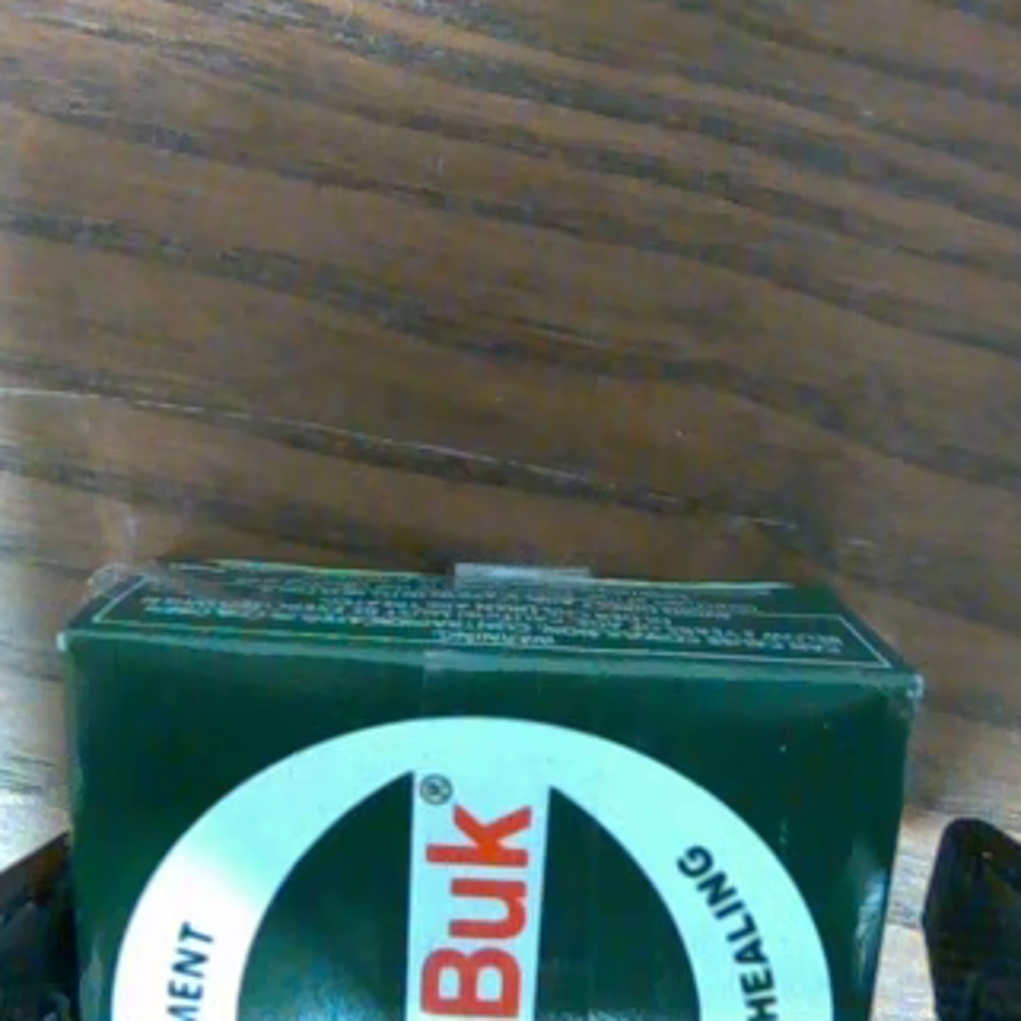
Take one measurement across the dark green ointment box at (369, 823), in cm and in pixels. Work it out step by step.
Actual size ≈ 5.9 cm
Endpoints: (74, 823), (895, 823)
Apparent size = 895 − 74 = 821 px
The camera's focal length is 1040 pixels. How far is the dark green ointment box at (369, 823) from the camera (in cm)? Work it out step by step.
Distance from the camera = focal length × actual size / apparent size = 1040 × 5.9 / 821 = 7.5 cm
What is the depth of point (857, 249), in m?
0.090
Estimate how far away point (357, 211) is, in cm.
8.9
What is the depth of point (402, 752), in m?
0.073
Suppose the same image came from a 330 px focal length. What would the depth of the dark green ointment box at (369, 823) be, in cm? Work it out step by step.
Distance from the camera = focal length × actual size / apparent size = 330 × 5.9 / 821 = 2.4 cm
